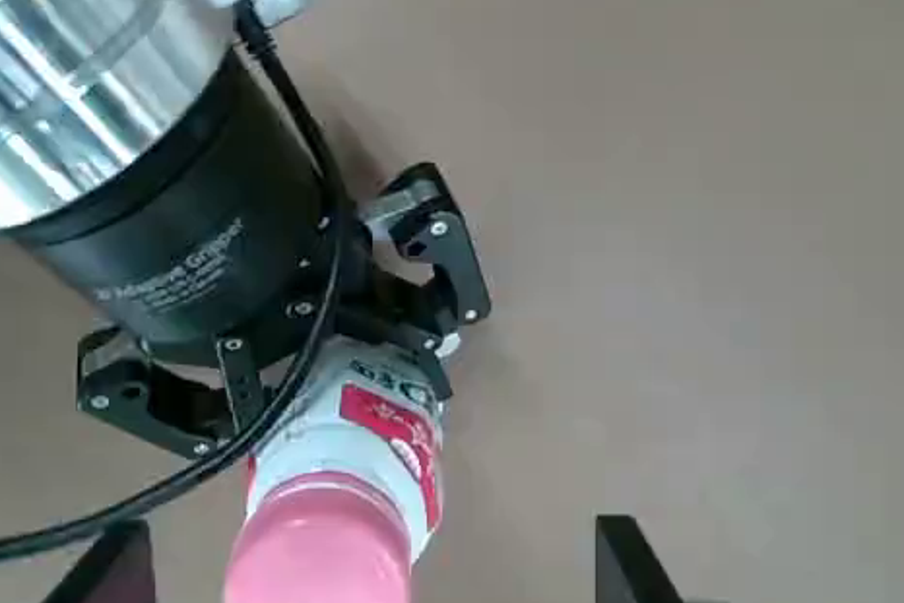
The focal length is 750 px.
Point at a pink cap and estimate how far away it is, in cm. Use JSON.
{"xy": [317, 576], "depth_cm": 16.4}
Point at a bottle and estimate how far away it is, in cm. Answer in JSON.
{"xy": [344, 497], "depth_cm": 17.4}
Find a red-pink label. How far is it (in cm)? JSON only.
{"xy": [404, 429], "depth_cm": 22.1}
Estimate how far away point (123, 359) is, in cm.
24.2
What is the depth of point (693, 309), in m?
0.36
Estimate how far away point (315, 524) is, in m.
0.17
